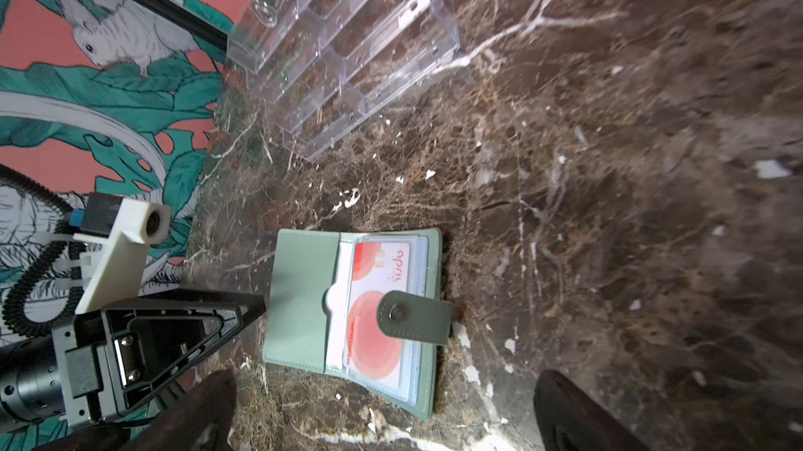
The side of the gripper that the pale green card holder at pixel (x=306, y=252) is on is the left.
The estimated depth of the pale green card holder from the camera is 28 cm.
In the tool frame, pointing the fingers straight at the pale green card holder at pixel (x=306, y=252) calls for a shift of 7 cm to the left and 7 cm down.
